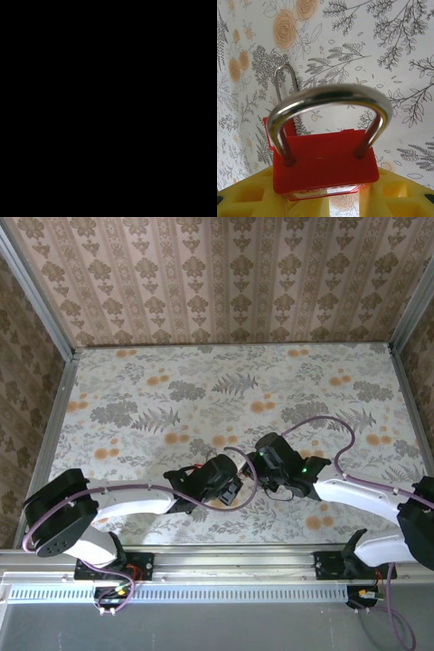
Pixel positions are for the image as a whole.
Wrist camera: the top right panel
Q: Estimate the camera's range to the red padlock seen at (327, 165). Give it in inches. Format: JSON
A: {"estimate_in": 2.6}
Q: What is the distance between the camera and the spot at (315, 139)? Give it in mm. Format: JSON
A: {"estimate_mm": 71}
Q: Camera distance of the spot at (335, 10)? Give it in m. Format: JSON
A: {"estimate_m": 0.152}
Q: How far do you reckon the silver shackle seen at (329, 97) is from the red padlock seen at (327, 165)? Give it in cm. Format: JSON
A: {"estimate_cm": 3.4}
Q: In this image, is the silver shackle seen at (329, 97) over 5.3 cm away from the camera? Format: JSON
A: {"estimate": false}
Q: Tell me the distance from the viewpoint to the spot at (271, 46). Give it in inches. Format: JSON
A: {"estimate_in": 8.6}
